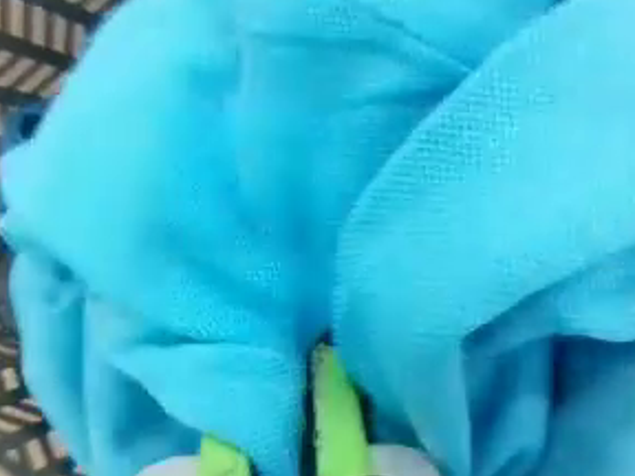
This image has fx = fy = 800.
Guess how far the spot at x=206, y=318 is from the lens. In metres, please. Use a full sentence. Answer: The camera sees the spot at x=206, y=318 at a depth of 0.129m.
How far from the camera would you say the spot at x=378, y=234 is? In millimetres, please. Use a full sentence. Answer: The distance from the camera to the spot at x=378, y=234 is 115mm.
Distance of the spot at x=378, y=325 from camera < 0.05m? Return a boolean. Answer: False
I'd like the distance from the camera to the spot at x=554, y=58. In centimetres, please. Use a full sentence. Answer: The depth of the spot at x=554, y=58 is 10.7cm.
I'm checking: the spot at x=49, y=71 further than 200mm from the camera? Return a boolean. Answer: True
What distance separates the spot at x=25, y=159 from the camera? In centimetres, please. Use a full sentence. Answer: The estimated depth of the spot at x=25, y=159 from the camera is 14.4cm.
